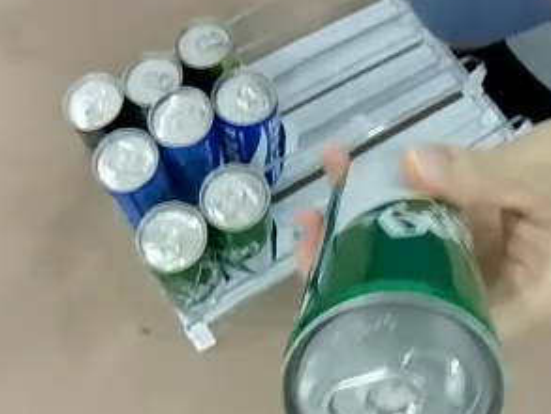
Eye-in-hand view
From where this photo was taken, how far away is the point at <32, 358>?
Approximately 0.599 metres.
Estimate the distance from the camera to the point at <275, 32>.
Approximately 0.719 metres.
Say whether the point at <279, 364> is located less than 1 metre from the camera that shot this.
Yes.
The point at <266, 403> is further than the point at <454, 179> by how much?
Approximately 0.306 metres.
Work out how far the point at <454, 179> is from the point at <275, 32>.
Approximately 0.491 metres.
How far into the scene is the point at <79, 238>, counting from the camera?
Approximately 0.641 metres.
Distance of the point at <264, 382> from the lens?
Approximately 0.580 metres.
